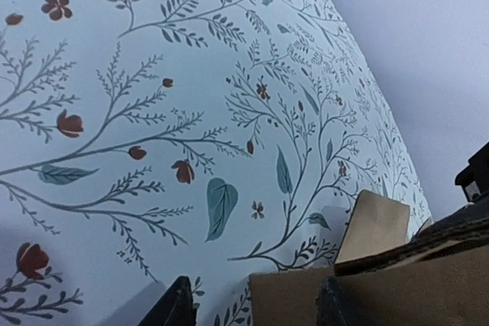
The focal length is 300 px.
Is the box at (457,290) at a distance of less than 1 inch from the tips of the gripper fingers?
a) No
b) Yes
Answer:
a)
